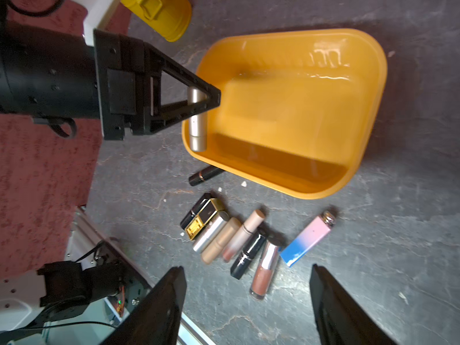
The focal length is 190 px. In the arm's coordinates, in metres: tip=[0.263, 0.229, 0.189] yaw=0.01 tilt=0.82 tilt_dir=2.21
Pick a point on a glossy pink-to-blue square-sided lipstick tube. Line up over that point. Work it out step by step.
Glossy pink-to-blue square-sided lipstick tube: at (318, 228)
Spot straight below the gripper: (317, 236)
Gap right in the image ≈ 0.001 m
Gap up in the image ≈ 0.009 m
Image right, in the arm's axes = (cos(yaw), sin(yaw)) = (cos(0.01), sin(0.01)) = (1.000, 0.010)
Image up, in the arm's axes = (-sin(yaw), cos(yaw)) = (-0.010, 1.000)
Move = gap right × image right + gap up × image up = 0.001 × (1.000, 0.010) + 0.009 × (-0.010, 1.000) = (0.001, 0.009) m
Goal = tip + move = (0.263, 0.229) + (0.001, 0.009) = (0.264, 0.238) m
Length of the move = √(0.001² + 0.009²) = 0.009 m
Lined up to begin with (within 0.02 m)? 0.009 < 0.02, so yes
